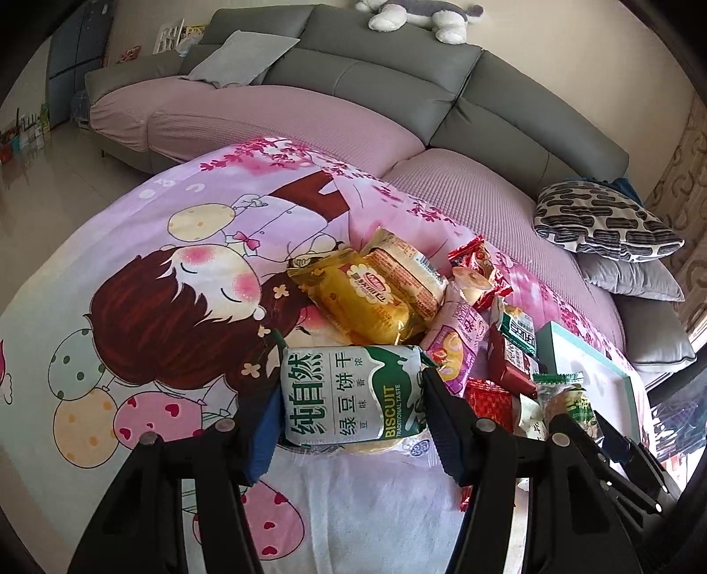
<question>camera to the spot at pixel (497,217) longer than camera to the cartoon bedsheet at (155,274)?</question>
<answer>Yes.</answer>
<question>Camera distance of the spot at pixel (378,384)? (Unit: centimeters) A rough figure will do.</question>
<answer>Approx. 10 centimeters.</answer>
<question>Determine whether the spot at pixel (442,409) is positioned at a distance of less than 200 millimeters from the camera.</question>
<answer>Yes.</answer>
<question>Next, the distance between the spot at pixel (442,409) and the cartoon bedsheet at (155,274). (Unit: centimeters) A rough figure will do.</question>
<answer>Approx. 23 centimeters.</answer>
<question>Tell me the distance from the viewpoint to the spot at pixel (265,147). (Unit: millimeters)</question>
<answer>Approx. 362 millimeters.</answer>
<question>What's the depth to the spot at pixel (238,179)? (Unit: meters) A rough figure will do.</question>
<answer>Approx. 0.29 meters.</answer>
